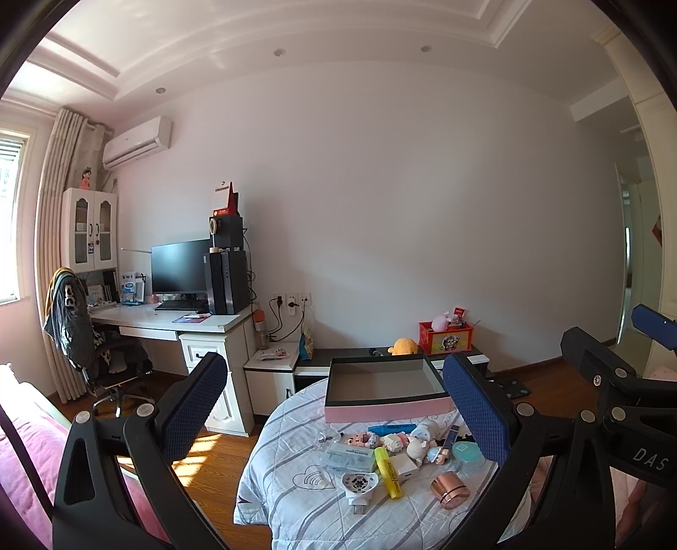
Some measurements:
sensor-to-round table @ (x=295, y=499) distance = 0.29 m
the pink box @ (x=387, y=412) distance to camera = 0.50 m
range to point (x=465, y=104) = 1.53 m
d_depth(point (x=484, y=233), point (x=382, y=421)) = 1.12 m
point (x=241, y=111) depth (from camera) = 1.63 m
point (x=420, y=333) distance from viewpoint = 1.66 m
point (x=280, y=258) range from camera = 1.70 m
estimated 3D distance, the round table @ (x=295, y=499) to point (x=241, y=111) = 2.21 m
